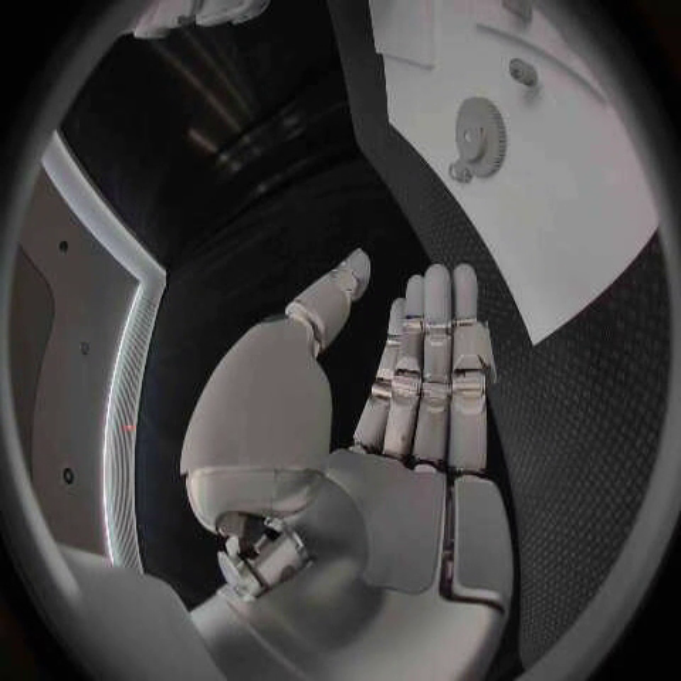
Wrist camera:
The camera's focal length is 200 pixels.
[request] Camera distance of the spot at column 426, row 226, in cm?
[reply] 26.4 centimetres
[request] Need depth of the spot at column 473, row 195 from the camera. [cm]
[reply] 14.2 centimetres
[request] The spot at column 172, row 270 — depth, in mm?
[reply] 1066 millimetres
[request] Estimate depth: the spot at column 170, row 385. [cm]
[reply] 65.6 centimetres
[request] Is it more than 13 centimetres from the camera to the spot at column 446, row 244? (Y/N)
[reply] Y
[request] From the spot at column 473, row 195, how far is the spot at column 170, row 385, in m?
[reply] 1.064 metres
